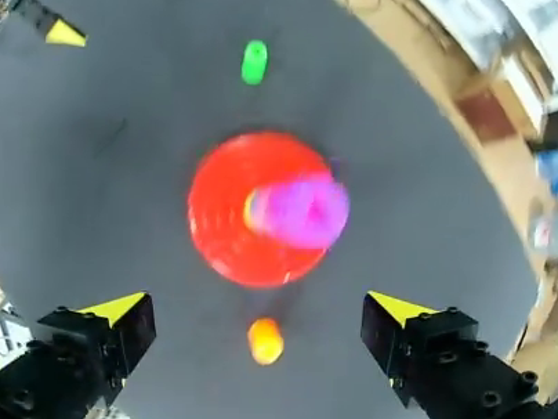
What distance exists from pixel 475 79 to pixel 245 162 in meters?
1.48

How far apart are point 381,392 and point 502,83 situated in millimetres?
1295

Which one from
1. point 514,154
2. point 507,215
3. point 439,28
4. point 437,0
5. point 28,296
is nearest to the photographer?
point 28,296

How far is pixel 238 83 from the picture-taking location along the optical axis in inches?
12.98

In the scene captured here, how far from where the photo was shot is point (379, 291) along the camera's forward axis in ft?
1.20

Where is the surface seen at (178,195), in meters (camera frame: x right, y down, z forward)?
(-0.114, -0.015, 0.320)

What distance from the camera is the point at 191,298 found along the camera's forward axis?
32.3 cm

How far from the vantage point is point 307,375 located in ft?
1.15

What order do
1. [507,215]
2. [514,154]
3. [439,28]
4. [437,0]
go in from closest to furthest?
[507,215]
[437,0]
[439,28]
[514,154]

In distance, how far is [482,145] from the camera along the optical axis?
126.4 centimetres

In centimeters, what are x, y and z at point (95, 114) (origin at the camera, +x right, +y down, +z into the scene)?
(-22.8, -11.7, 29.9)

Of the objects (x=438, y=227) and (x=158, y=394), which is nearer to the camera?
(x=158, y=394)

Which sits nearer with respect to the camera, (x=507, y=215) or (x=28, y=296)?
(x=28, y=296)

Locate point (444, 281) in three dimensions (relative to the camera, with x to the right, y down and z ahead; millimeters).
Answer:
(250, 111, 384)

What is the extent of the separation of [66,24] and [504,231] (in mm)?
668

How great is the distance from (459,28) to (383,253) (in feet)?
4.77

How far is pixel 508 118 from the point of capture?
3.225 feet

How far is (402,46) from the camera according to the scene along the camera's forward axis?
1.20m

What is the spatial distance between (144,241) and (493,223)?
0.53 m

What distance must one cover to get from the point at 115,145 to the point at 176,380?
1.017ft

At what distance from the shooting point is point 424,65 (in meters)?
1.22

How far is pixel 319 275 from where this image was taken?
34.9 centimetres

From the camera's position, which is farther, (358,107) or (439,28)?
(439,28)
